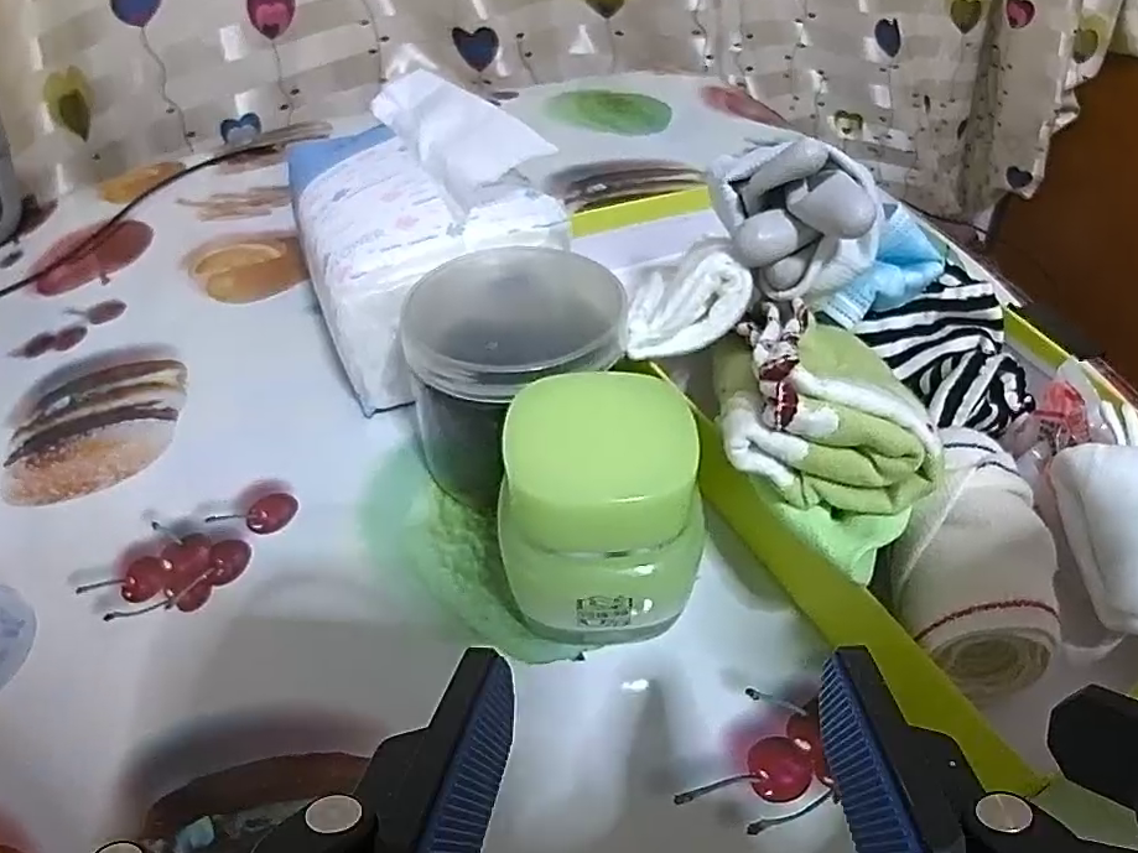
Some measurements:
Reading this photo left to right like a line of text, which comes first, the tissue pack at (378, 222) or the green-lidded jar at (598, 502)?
the tissue pack
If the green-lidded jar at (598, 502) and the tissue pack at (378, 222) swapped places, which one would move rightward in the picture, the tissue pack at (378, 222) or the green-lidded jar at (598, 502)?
the tissue pack
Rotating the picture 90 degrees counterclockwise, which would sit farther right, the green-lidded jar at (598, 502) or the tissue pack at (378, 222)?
the green-lidded jar
